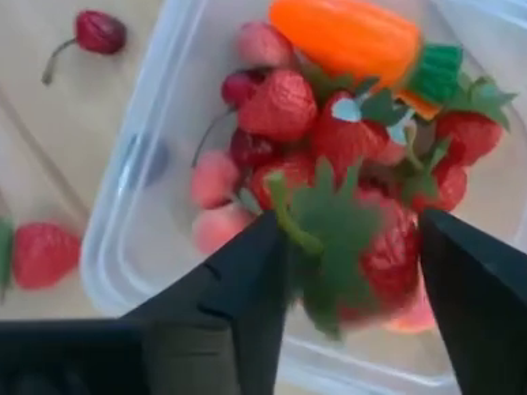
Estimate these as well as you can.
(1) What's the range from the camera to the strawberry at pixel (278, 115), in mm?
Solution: about 181 millimetres
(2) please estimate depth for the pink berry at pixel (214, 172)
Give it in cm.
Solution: about 20.2 centimetres
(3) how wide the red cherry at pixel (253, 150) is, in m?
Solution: about 0.015 metres
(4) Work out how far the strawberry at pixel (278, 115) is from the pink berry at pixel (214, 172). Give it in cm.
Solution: about 4.5 centimetres
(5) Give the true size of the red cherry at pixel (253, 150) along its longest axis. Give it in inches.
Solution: about 0.8 inches
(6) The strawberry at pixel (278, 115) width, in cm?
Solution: about 2.7 centimetres
